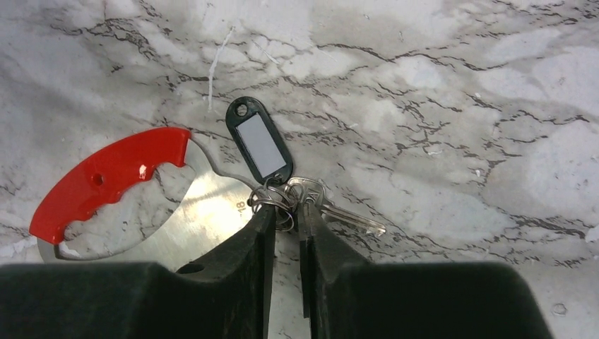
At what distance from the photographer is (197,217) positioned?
164 millimetres

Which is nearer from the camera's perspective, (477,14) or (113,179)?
(477,14)

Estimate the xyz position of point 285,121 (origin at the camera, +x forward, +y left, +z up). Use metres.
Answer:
(0.153, 0.008, 0.025)

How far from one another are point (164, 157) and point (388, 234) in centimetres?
12.2

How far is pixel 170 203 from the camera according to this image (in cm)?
16.7

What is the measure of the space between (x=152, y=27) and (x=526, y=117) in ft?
0.62

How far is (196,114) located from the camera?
0.528 ft

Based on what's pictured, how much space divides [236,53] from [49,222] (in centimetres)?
14.7

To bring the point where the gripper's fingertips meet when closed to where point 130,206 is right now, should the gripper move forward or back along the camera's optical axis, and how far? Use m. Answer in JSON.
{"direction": "forward", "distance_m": 0.023}

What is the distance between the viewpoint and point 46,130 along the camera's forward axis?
177 mm

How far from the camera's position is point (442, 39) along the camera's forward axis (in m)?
0.14

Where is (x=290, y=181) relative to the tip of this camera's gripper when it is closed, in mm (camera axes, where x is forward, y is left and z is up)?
(5, -1, 14)

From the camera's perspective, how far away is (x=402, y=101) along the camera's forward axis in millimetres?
143

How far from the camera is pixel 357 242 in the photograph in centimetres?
15.2

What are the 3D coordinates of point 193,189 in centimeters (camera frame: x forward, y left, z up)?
(16.3, 5.8, -1.0)

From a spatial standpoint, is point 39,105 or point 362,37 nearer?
point 362,37

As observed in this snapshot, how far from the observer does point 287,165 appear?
0.15 m

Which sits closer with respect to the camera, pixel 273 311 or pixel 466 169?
pixel 466 169

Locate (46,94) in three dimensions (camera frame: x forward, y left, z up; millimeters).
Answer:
(176, 148, 45)

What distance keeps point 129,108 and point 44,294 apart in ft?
0.52

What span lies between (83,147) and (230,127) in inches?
3.58

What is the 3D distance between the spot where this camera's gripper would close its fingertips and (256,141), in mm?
38

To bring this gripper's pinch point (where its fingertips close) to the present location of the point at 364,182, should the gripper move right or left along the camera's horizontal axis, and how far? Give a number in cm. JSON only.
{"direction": "right", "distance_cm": 3.7}

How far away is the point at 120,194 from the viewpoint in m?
0.17

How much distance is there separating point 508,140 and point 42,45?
0.25 metres
